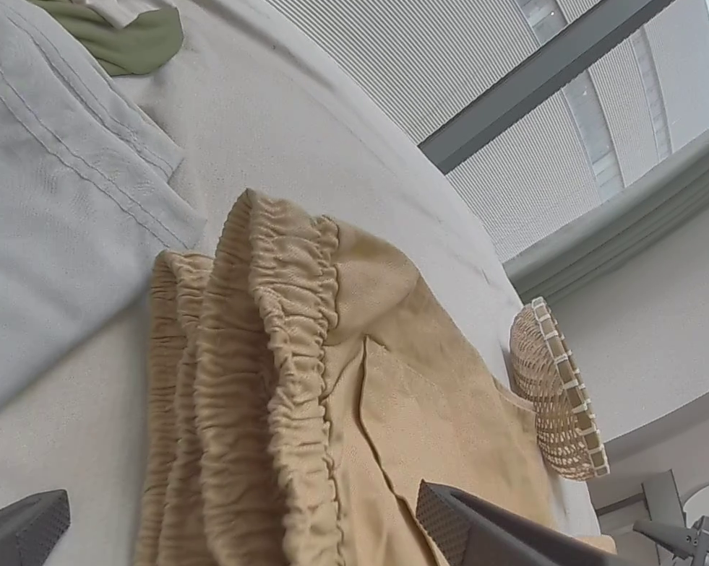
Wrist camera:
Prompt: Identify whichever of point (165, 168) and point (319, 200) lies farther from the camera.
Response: Point (319, 200).

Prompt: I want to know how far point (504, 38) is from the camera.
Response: Approximately 121.6 cm.

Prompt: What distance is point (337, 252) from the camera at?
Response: Approximately 11.8 cm.

